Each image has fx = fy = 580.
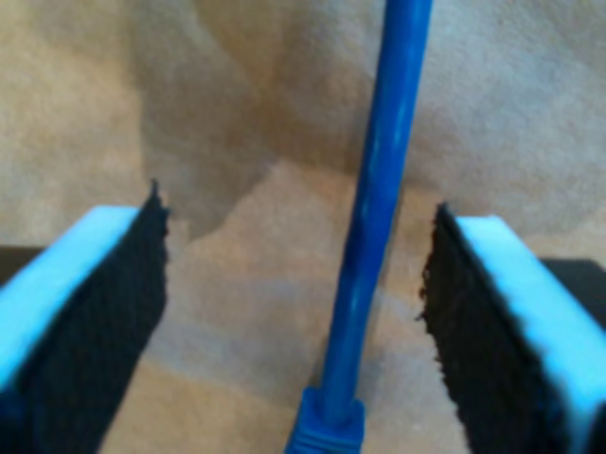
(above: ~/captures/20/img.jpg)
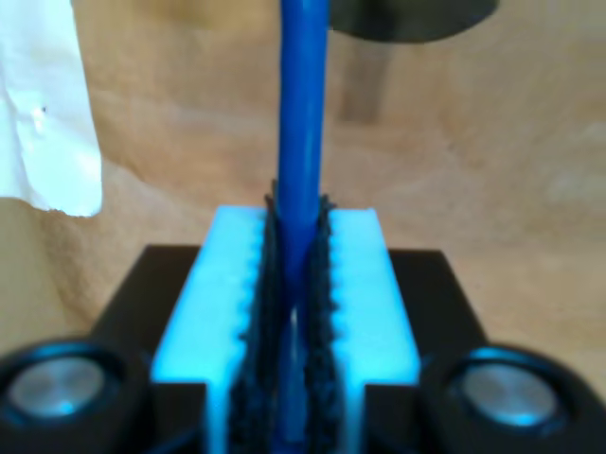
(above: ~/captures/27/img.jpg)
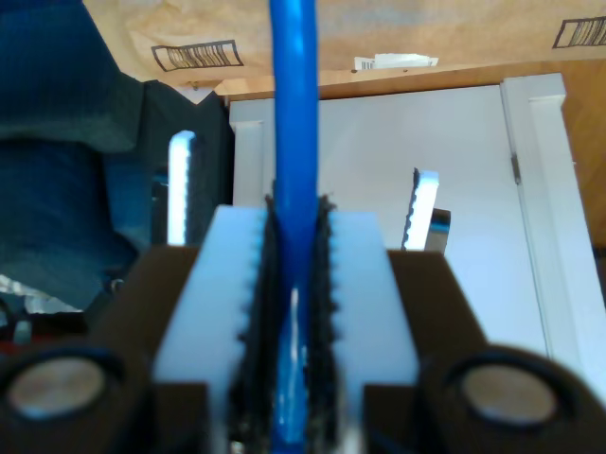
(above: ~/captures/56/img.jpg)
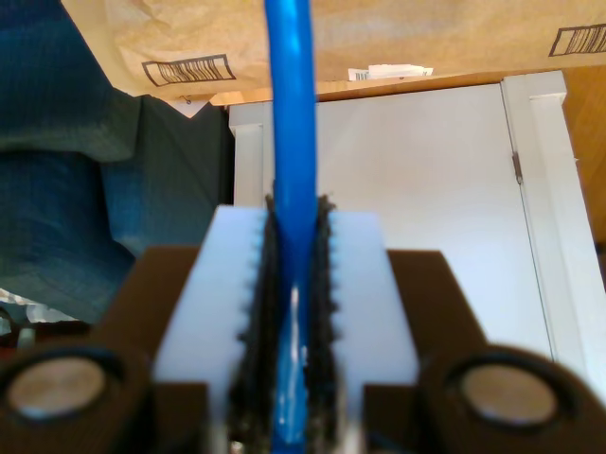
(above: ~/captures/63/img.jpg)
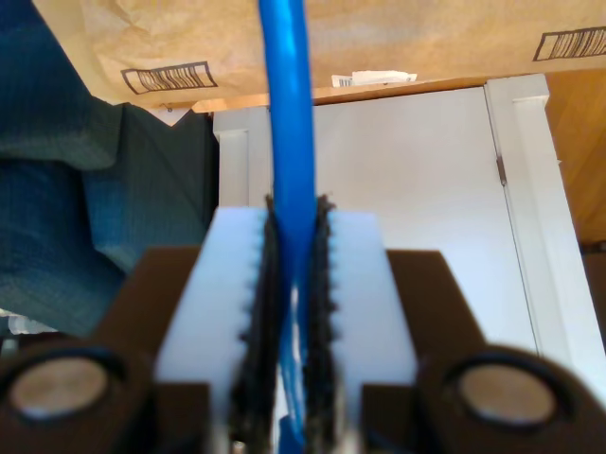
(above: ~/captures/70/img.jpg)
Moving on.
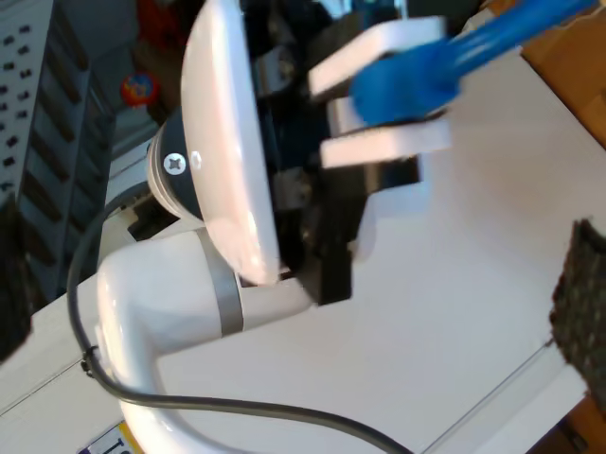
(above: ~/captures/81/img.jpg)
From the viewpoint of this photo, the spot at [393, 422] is 66.6 inches away.
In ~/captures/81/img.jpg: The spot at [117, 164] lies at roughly 170.2 inches from the camera.
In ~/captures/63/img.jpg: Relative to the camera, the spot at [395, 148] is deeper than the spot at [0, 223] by 40.5 inches.
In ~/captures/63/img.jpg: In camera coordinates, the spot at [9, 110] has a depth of 43.9 inches.
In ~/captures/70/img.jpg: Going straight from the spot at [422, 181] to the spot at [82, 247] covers 47.0 inches.
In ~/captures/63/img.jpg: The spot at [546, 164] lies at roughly 75.9 inches from the camera.
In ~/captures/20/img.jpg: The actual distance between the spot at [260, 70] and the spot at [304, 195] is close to 1.0 inches.
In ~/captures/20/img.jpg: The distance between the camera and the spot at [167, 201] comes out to 4.6 inches.
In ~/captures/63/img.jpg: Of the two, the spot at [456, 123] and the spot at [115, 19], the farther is the spot at [456, 123].
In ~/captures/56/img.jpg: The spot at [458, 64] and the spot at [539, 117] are 63.7 inches apart.
